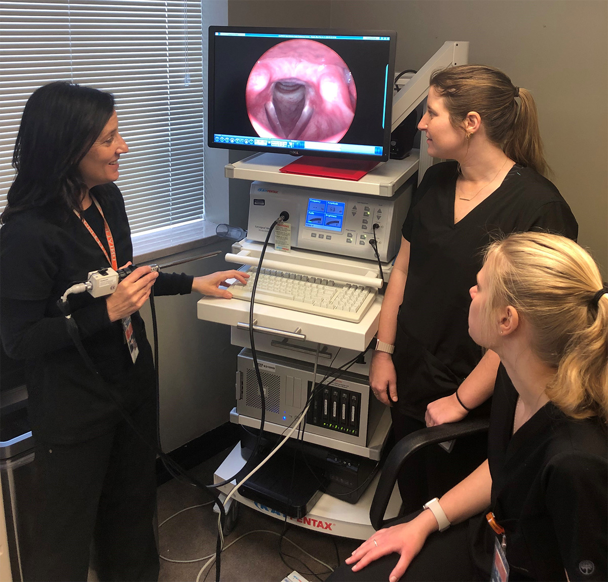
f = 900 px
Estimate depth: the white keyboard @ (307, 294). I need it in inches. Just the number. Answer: 101
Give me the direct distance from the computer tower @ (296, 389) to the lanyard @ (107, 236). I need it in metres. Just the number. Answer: 0.78
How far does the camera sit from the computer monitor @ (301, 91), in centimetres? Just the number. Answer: 261
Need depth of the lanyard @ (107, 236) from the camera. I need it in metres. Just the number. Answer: 2.36
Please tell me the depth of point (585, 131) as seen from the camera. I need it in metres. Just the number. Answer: 2.90
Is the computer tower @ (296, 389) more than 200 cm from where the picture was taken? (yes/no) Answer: yes
